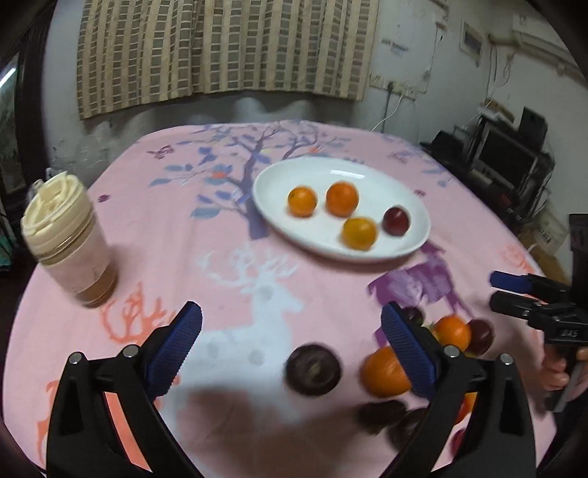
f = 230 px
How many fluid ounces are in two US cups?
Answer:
16 fluid ounces.
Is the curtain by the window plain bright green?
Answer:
No, it's beige with a dark pattern.
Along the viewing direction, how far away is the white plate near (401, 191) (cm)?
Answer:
Close to 34.6 centimetres.
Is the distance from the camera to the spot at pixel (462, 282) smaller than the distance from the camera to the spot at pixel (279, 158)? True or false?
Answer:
true
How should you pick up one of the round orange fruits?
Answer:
Grip it gently around its sides so it isn't bruised.
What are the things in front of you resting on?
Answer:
A table with a pink, patterned covering.
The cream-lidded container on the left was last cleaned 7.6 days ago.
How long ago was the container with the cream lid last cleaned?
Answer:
7.6 days ago.
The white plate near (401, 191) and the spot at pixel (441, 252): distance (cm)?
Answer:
Best guess: 12.6 centimetres.
